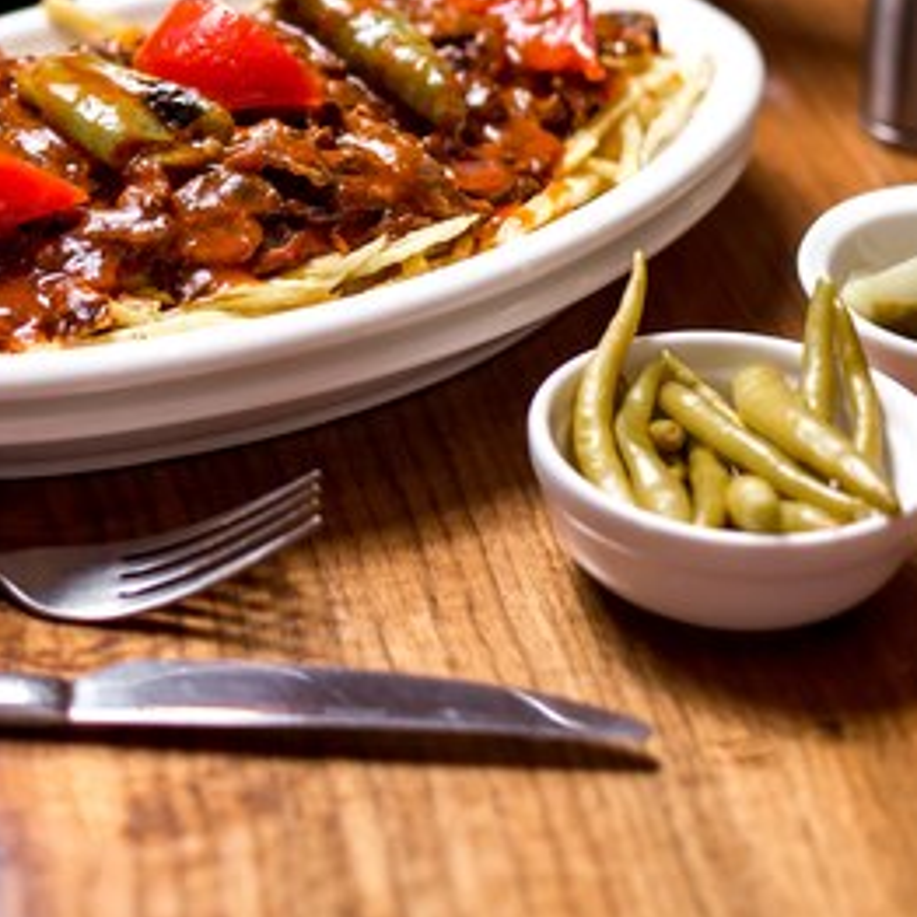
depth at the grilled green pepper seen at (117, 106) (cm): 117.4
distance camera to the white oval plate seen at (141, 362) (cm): 109.4
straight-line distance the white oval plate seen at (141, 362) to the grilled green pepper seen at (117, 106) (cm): 10.2
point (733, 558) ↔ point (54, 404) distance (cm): 17.9
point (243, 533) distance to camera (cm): 108.7
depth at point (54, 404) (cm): 109.8
